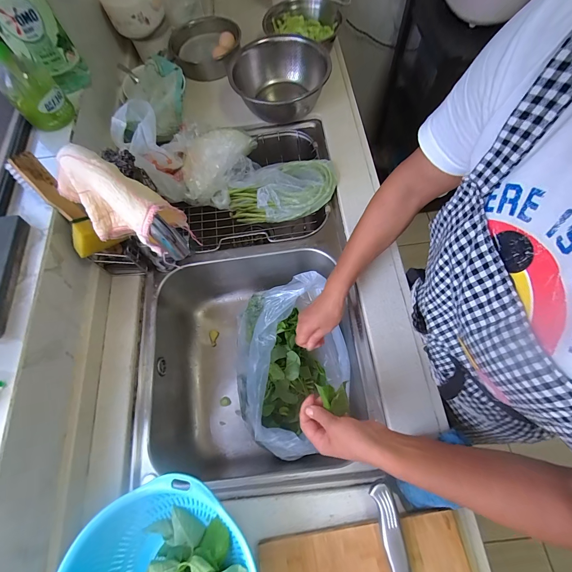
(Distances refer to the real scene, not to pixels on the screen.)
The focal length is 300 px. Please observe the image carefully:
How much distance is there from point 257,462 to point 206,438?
12.5 centimetres

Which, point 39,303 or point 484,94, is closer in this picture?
point 484,94

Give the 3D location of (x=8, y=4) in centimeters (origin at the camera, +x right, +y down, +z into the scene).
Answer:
(-48.7, -49.5, 52.9)

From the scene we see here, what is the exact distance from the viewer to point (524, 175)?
0.232 meters

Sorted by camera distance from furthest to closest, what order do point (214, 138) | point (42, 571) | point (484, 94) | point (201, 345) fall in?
1. point (201, 345)
2. point (214, 138)
3. point (42, 571)
4. point (484, 94)

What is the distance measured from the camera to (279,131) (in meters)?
0.789

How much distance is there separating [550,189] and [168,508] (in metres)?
0.585

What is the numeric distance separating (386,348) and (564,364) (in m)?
0.332

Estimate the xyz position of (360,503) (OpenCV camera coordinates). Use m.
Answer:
(0.110, 0.322, 0.445)

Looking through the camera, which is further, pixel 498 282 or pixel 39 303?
pixel 39 303

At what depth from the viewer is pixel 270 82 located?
0.824m

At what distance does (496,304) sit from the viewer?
26.4 cm

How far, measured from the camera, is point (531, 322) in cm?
23.5

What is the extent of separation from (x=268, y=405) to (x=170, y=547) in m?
0.250

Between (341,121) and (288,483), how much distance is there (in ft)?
2.627

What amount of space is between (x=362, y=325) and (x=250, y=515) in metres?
0.354

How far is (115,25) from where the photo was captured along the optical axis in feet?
2.735

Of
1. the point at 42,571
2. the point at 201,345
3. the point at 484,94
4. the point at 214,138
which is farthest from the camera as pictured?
the point at 201,345

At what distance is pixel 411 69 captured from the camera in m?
1.350

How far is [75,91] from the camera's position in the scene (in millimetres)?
667

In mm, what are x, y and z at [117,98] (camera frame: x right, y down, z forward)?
(-439, -487, 781)

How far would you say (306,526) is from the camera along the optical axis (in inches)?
17.57

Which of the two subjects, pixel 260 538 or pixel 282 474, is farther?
pixel 282 474
